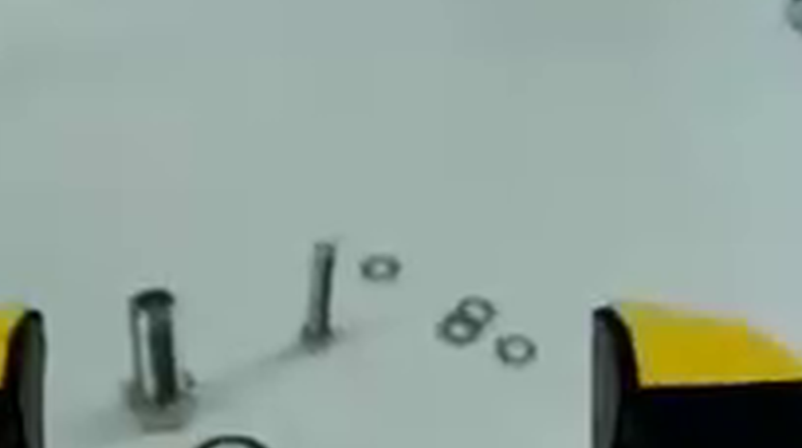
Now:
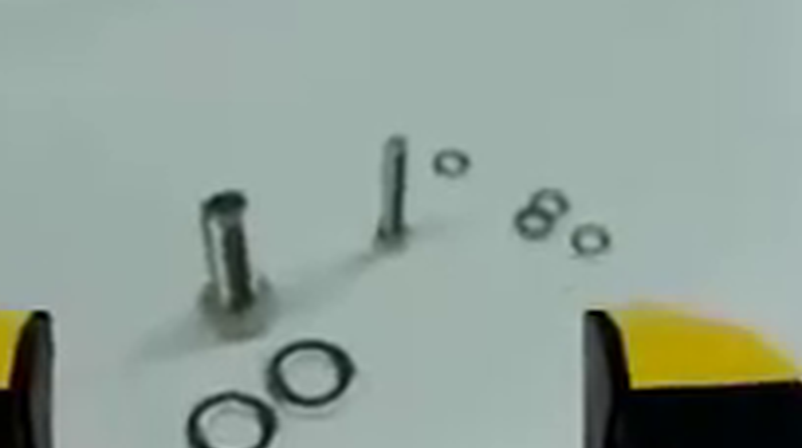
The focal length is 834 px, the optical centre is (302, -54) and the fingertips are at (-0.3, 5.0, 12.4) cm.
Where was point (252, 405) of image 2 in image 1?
out of view
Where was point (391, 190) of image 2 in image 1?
[317, 292]
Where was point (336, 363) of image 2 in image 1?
out of view
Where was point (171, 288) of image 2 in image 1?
[98, 379]
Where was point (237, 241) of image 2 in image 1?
[164, 336]
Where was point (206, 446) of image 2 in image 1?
out of view
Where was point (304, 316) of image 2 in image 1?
[227, 412]
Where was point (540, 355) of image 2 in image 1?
out of view
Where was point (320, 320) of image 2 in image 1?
[243, 416]
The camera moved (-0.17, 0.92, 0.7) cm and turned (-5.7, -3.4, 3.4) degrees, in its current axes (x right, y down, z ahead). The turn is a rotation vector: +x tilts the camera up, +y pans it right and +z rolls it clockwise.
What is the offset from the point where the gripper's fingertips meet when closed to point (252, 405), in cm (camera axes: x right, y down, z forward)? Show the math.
Same point in image 1: out of view, so can't triangulate
Depth by eye ≈ 28.9 cm
Right of the camera ≈ -2.0 cm
Down from the camera ≈ 17.9 cm
From the fingertips = (right, down, depth) - fingertips = (-2.0, 17.9, 28.9) - (-0.3, 5.0, 12.4) = (-1.7, 12.9, 16.5) cm
Is that point where the fingertips would close? no
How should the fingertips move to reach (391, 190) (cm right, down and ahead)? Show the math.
Same point in image 1: (317, 292)
Lens distortion: too large to triangulate
Depth by eye ≈ 35.3 cm
Right of the camera ≈ 3.9 cm
Down from the camera ≈ 10.7 cm
From the fingertips = (right, down, depth) - fingertips = (3.9, 10.7, 35.3) - (-0.3, 5.0, 12.4) = (4.2, 5.7, 22.9) cm
Is that point where the fingertips would close? no
